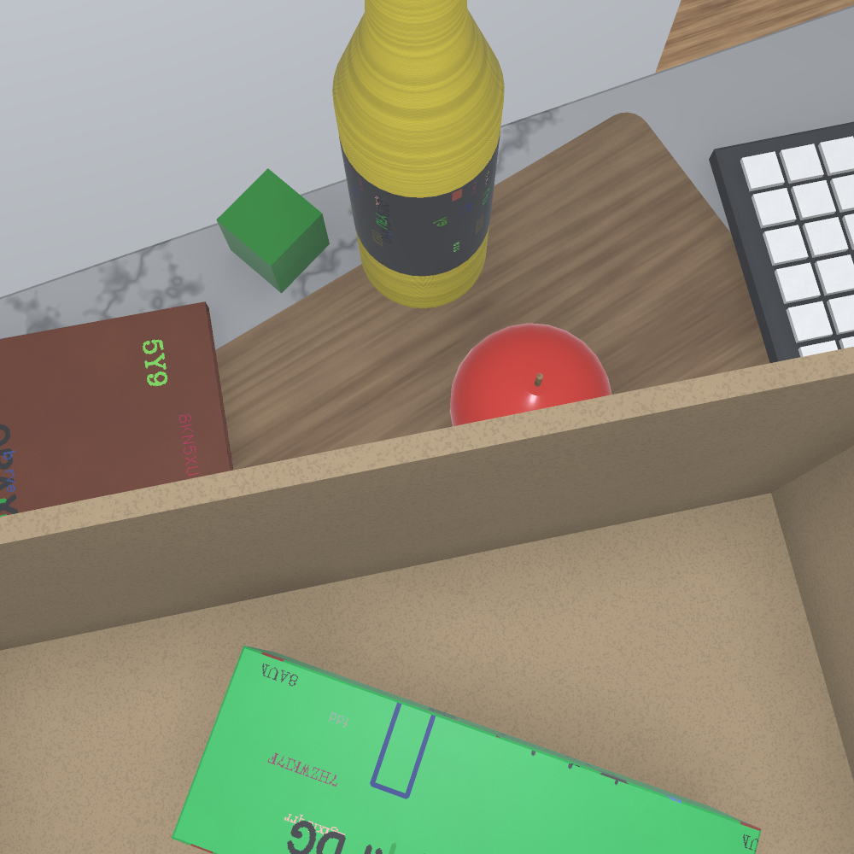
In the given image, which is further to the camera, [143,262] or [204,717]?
[143,262]

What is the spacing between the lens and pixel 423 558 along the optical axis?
440 millimetres

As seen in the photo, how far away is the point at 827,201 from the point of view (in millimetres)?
486

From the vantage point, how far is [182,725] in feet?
1.461

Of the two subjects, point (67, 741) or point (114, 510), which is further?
point (67, 741)

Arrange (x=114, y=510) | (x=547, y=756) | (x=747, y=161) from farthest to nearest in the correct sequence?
(x=747, y=161) → (x=547, y=756) → (x=114, y=510)

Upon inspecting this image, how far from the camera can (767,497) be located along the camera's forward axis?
1.531 ft

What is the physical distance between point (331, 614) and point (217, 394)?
0.365 ft

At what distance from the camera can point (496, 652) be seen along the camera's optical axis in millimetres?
452

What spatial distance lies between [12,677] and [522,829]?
0.230 meters

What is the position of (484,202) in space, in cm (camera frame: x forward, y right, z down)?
(41.6, 2.3, -8.9)

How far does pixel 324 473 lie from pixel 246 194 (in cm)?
25.6

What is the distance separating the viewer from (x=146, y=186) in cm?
95.9

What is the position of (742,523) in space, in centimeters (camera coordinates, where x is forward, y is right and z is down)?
(46.4, 13.9, 4.2)

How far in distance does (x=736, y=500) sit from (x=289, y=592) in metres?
0.202

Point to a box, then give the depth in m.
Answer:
(412,781), 0.369 m

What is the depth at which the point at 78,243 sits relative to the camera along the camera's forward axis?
3.316 feet

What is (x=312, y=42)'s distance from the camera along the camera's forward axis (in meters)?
0.847
